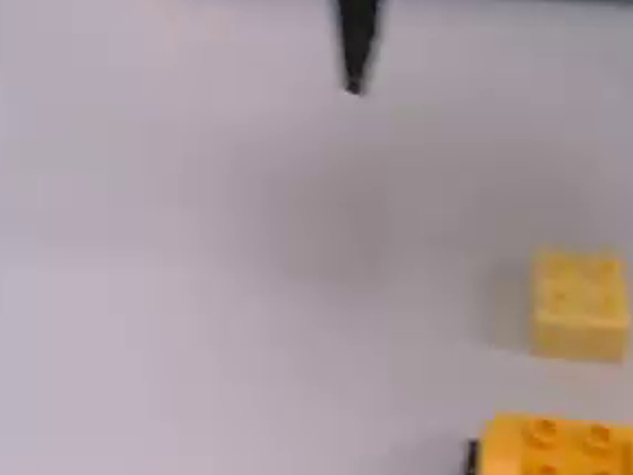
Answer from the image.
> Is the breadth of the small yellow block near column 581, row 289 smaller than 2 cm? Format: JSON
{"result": false}
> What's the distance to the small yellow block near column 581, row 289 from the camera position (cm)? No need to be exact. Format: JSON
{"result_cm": 31}
